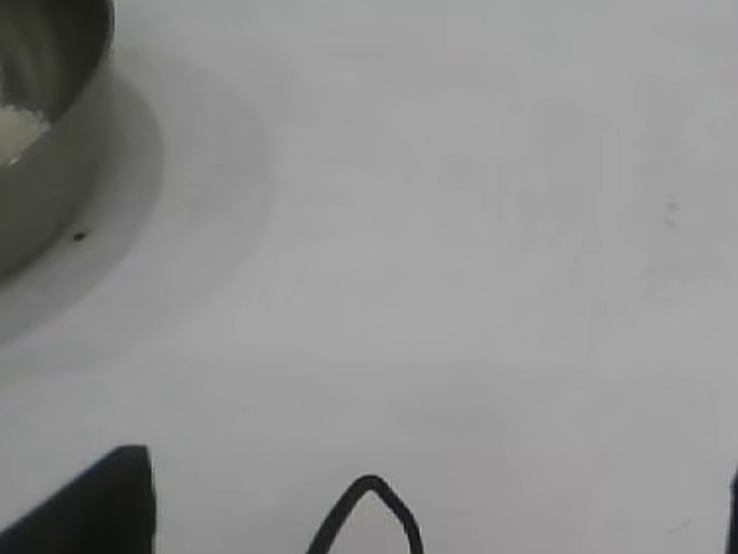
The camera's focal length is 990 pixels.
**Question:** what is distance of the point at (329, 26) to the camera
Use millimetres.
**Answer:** 550

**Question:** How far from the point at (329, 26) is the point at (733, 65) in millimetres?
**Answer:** 217

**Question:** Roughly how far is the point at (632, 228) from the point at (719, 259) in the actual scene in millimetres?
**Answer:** 40

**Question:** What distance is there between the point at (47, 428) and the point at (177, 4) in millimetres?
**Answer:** 279

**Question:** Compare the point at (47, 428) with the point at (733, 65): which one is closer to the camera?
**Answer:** point at (47, 428)

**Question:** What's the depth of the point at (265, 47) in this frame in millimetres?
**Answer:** 541

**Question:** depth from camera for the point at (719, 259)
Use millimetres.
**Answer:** 416

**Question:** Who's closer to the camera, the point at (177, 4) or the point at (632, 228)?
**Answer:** point at (632, 228)

